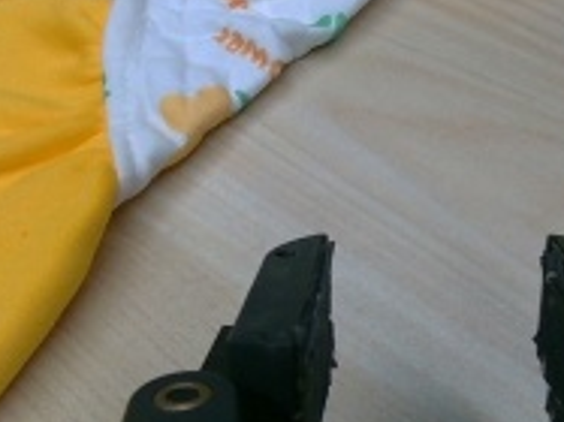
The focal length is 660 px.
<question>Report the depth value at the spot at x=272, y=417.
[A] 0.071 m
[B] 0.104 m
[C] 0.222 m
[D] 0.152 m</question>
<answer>A</answer>
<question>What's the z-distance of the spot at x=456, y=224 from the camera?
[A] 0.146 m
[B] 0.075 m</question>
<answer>A</answer>
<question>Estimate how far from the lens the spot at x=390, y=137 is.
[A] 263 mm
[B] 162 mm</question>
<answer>B</answer>
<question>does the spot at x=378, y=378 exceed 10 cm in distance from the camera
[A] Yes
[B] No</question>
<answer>A</answer>
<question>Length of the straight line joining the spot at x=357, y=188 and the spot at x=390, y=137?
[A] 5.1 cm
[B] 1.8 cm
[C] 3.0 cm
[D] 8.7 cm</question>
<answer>B</answer>
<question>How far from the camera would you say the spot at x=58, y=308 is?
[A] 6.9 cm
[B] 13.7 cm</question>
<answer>B</answer>
